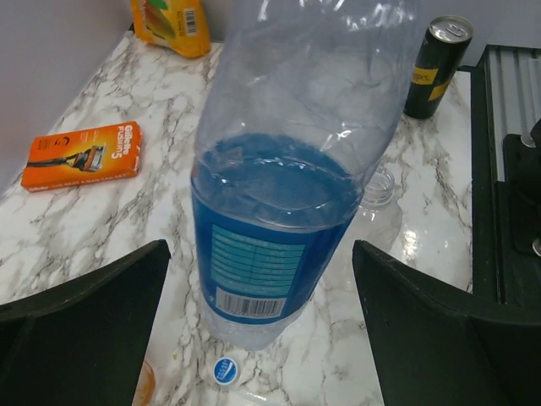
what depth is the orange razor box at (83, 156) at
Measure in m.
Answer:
0.528 meters.
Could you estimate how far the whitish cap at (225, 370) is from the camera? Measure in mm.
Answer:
366 millimeters.
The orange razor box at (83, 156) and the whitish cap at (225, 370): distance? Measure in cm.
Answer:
39.9 centimeters.
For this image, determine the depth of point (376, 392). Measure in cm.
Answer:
35.9 centimeters.
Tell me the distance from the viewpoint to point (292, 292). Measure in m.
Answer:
0.139 meters.
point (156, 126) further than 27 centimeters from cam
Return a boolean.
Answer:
True
